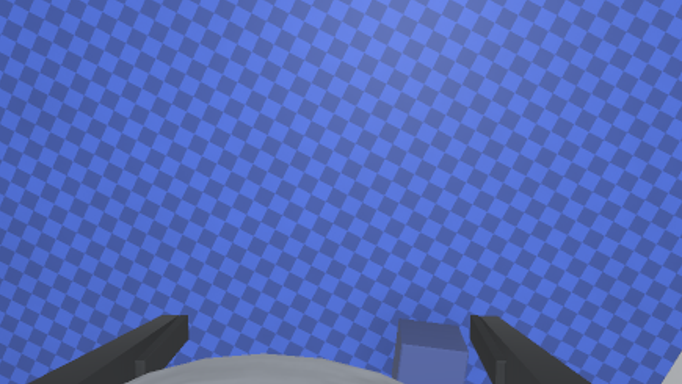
- Give me the depth of the block at column 431, row 359. (Unit: inches) Format: JSON
- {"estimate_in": 11.2}
- Please compute the straight-line distance between point column 536, row 36 and the block at column 431, row 359. (Unit: inches) Format: JSON
- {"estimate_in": 8.4}
- Point column 199, row 33 — depth (inches)? Format: JSON
- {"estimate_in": 12.3}
